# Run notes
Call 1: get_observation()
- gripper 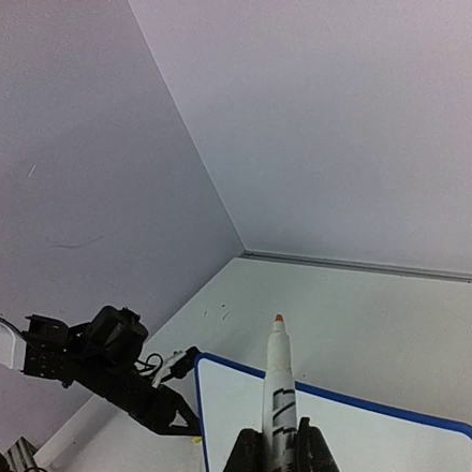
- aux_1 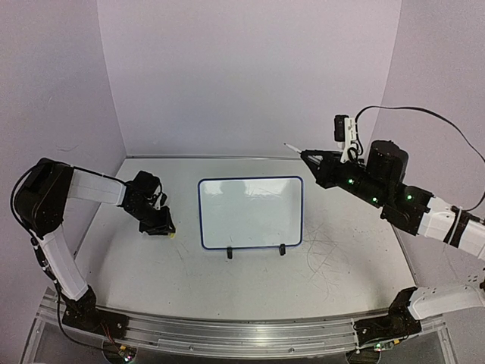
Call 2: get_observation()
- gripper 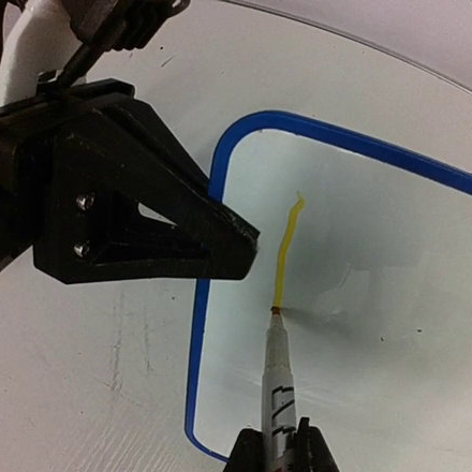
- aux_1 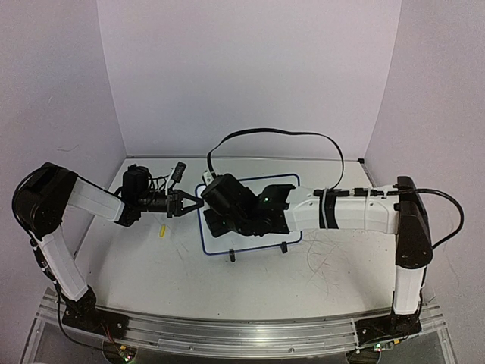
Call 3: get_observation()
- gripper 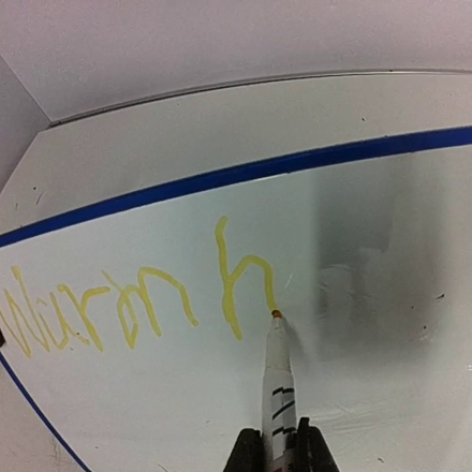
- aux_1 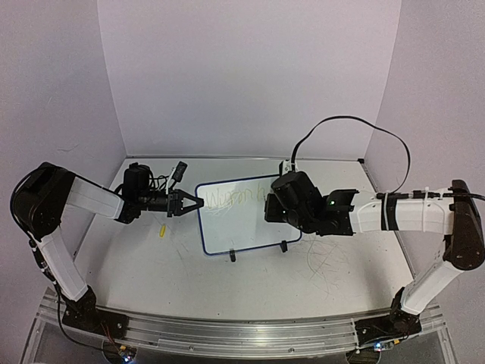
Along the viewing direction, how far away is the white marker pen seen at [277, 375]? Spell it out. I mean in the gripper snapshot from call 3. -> Eleven centimetres.
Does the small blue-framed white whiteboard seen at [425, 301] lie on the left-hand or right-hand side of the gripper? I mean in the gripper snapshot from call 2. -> Right.
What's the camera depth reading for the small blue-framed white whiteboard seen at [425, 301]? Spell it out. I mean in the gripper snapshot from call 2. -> Thirteen centimetres.
